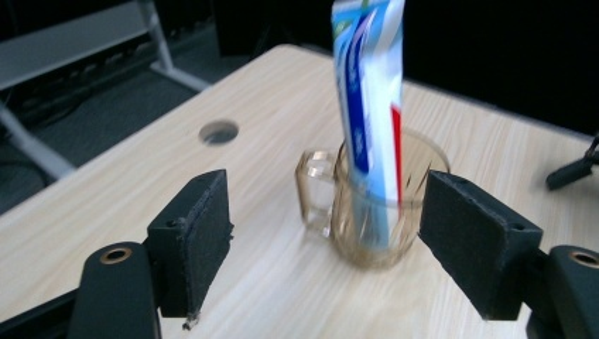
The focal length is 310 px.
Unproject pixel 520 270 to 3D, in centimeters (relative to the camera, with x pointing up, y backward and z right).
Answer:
(-2.3, -6.8, 5.0)

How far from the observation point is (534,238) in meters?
0.066

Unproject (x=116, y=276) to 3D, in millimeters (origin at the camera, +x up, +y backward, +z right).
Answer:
(-20, -58, -35)

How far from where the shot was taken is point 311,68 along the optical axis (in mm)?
502

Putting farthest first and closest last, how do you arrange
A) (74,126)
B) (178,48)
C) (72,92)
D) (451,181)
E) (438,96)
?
(178,48) → (72,92) → (74,126) → (438,96) → (451,181)

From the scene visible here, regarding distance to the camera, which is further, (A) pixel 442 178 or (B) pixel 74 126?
(B) pixel 74 126

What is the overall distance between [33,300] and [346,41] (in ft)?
1.022

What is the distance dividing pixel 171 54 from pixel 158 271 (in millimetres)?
2139

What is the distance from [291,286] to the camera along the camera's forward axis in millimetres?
255

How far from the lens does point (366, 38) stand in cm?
19.0

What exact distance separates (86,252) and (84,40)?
4.996ft

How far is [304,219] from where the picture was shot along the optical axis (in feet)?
0.954

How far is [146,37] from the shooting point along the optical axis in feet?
6.395

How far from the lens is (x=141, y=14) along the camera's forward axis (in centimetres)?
152.6

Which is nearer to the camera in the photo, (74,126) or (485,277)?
(485,277)

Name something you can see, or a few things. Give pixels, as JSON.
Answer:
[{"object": "clear glass mug", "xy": [375, 208]}]

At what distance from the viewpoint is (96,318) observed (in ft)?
0.162

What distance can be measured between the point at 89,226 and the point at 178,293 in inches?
11.11
